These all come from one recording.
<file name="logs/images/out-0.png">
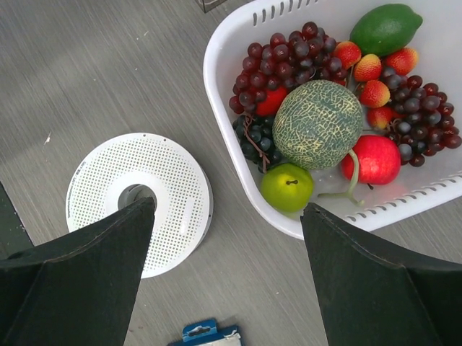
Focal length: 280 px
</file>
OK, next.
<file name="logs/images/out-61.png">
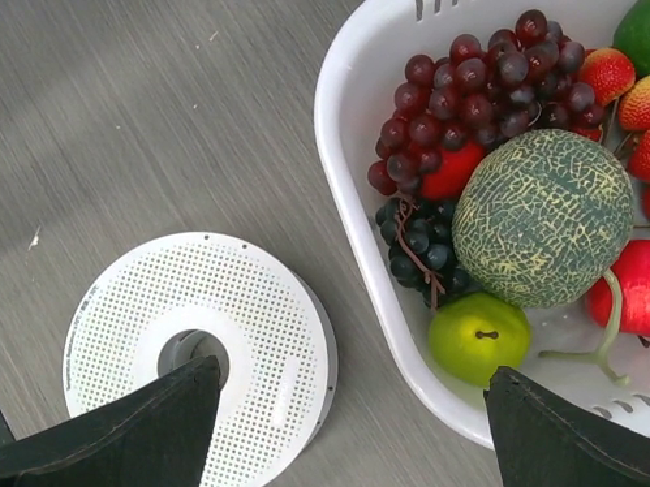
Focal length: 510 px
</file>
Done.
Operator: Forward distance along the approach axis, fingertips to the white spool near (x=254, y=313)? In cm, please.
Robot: 15.4 centimetres
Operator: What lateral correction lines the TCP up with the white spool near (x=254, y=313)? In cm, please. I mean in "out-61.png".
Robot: left 7.4 centimetres
